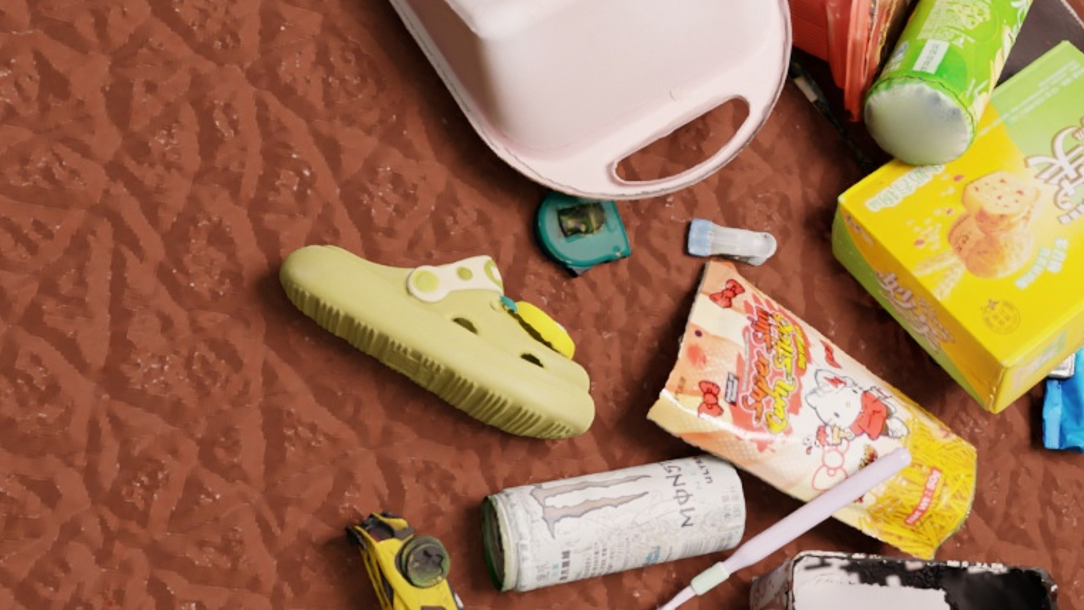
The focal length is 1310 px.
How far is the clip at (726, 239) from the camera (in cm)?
83.7
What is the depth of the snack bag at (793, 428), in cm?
81.2
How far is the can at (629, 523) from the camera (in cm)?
76.0
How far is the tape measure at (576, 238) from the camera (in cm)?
79.4
